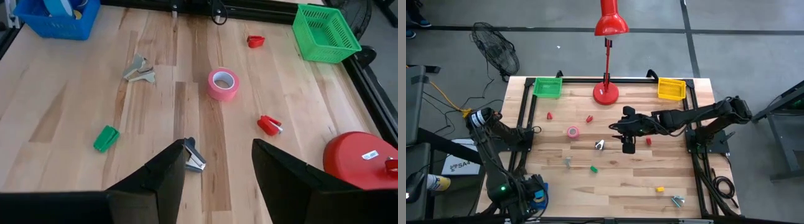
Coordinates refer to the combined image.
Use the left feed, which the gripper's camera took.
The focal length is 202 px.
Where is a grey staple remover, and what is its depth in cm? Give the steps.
Position in the image: (194, 158)
Edges: (192, 136), (197, 172)
Apparent size = √((197 − 192)² + (172 − 136)²) = 36 px
True size ≈ 5.4 cm
Distance = focal length × true size / apparent size = 202 × 5.4 / 36 = 30.3 cm
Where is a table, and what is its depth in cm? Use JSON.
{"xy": [75, 93], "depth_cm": 35.3}
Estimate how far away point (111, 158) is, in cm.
30.6
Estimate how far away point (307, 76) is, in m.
0.456
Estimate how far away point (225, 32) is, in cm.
49.6
